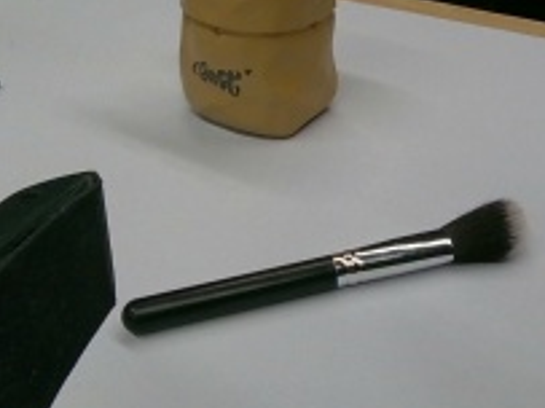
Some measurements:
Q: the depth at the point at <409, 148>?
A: 11.4 inches
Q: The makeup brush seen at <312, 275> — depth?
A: 8.2 inches
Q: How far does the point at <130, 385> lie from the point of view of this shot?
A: 7.6 inches
